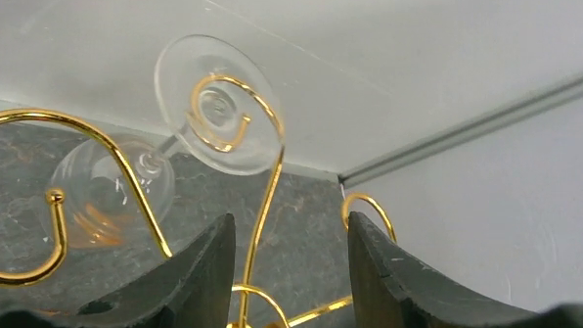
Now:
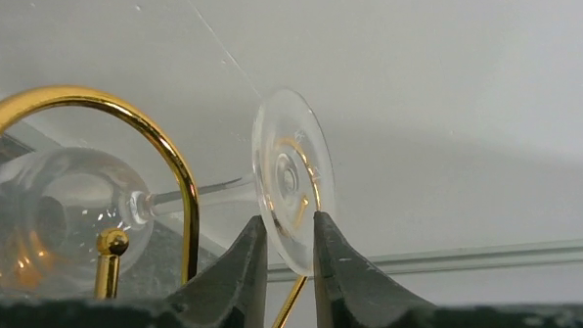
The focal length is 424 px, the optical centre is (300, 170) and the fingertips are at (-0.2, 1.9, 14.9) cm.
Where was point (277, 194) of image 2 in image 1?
[210, 126]
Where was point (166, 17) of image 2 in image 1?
out of view
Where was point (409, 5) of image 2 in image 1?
out of view
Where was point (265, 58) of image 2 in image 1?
out of view
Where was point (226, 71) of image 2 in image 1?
[214, 16]
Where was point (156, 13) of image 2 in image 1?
out of view
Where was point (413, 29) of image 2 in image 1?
out of view
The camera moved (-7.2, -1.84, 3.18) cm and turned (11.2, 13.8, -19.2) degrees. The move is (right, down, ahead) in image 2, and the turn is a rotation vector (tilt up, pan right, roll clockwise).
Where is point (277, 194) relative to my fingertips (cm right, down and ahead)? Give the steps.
Same point in image 1: (210, 126)
Lens distortion: small
Without the rotation = (210, 126) rotated by (-11.2, -13.8, 19.2) degrees = (106, 161)
Parallax in x = 106 - 277 = -171 px
Pixels from centre = 106 - 300 = -194 px
Depth = (focal length * move right - pixels from centre * move ahead) / parallax = (424 * (-7.2) - (-194) * 3.18) / (-171) = (-3052.8 - (-616.92)) / (-171) = -2435.88 / (-171) = 14.2 cm
Right of the camera = (x - centre x) * depth / focal length = (277 - 300) * 14.2 / 424 = -0.8 cm
Down from the camera = (y - centre y) * depth / focal length = (194 - 170) * 14.2 / 424 = 0.8 cm
From the fingertips = (right, down, depth) - fingertips = (-0.8, 0.8, 14.2) - (-0.2, 1.9, 14.9) = (-0.6, -1.1, -0.7) cm
Between the fingers? maybe
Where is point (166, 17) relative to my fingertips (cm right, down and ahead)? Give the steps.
Same point in image 1: out of view, so can't triangulate
Estimated depth: about 31.5 cm
Right of the camera = (x - centre x) * depth / focal length = (166 - 300) * 31.5 / 424 = -10.0 cm
Down from the camera = (y - centre y) * depth / focal length = (17 - 170) * 31.5 / 424 = -11.4 cm
From the fingertips = (right, down, depth) - fingertips = (-10.0, -11.4, 31.5) - (-0.2, 1.9, 14.9) = (-9.8, -13.3, 16.6) cm
Between the fingers? no
